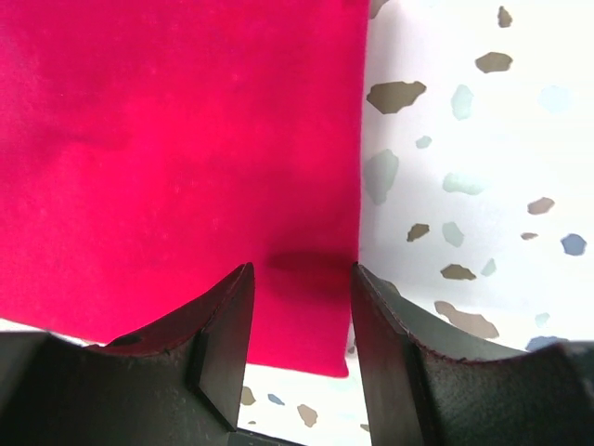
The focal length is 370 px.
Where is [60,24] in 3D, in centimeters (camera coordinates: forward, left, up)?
(14.0, 9.4, 7.9)

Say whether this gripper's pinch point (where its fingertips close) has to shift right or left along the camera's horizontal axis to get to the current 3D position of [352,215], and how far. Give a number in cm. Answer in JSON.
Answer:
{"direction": "right", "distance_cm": 2.1}

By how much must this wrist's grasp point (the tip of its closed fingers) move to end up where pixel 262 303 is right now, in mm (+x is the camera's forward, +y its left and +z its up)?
(28, 19, -18)

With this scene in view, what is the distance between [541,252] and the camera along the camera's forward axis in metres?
0.14

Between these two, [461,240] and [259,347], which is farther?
[259,347]

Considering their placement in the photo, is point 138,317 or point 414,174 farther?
point 138,317

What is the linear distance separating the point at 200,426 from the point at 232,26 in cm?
12.3

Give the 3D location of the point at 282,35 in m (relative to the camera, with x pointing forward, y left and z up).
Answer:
(0.125, 0.008, 0.067)

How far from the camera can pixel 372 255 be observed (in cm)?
15.7

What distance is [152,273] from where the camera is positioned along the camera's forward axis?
0.18 meters

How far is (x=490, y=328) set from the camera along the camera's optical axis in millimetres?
159

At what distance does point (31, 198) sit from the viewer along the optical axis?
179 millimetres

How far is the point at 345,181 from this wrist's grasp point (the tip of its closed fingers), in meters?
0.04

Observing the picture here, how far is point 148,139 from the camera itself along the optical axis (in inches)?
6.01

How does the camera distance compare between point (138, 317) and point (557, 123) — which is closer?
point (557, 123)

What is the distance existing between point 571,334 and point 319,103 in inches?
5.53

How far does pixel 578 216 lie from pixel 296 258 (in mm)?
109

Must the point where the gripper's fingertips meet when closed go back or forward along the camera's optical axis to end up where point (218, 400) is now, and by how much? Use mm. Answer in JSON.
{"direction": "back", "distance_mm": 61}

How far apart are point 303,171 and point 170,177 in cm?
5.9

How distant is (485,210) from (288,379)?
14.0 cm

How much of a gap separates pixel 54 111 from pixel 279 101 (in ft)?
0.33

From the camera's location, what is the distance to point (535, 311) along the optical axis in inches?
5.91

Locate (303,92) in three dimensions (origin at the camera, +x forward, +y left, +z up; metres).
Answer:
(0.133, 0.001, 0.050)

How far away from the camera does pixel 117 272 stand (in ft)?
0.61

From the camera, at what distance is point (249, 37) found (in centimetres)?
12.8

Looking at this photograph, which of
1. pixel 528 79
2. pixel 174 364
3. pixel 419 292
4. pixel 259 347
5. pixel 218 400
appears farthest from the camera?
pixel 259 347

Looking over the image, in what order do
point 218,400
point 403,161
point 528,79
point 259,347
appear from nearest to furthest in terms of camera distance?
point 218,400 → point 528,79 → point 403,161 → point 259,347
